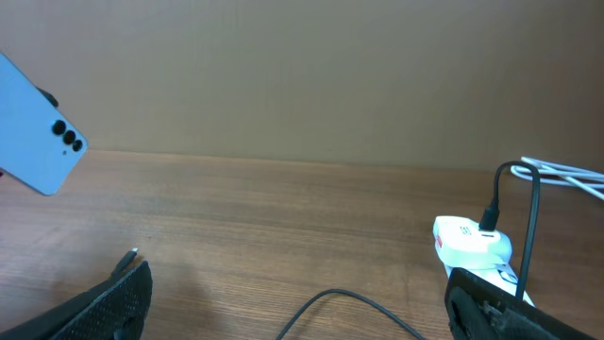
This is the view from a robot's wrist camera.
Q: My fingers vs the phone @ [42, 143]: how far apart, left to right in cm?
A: Left 23.5 cm
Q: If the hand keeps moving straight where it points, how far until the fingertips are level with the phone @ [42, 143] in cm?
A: 18.7 cm
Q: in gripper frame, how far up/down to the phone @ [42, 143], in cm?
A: Down 2.2 cm
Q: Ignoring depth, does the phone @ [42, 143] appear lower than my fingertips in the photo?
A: No
